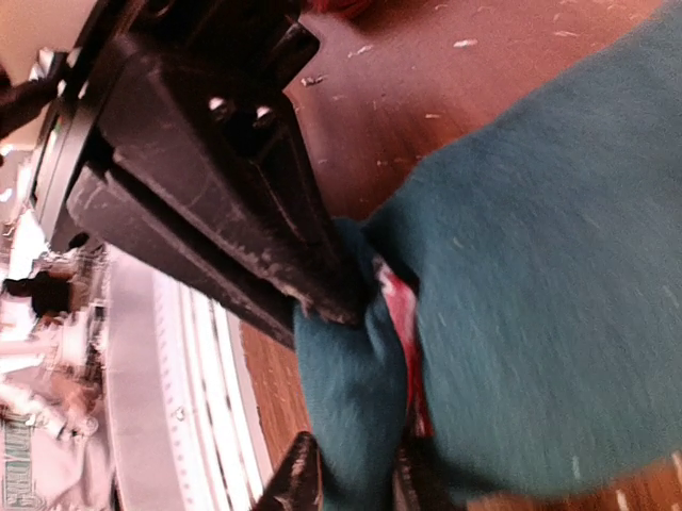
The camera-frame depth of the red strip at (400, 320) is 0.09 metres.
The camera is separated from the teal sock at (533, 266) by 0.07 metres.
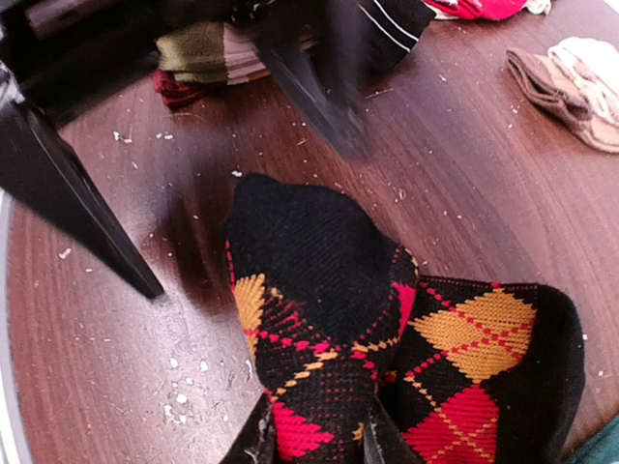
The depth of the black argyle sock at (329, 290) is 0.08 metres.
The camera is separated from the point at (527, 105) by 0.16 metres.
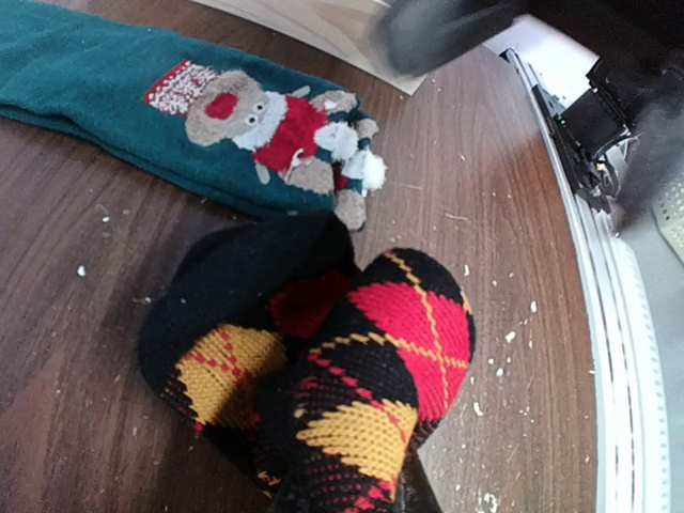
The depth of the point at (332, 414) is 0.07 metres.
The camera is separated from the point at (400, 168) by 0.19 metres.
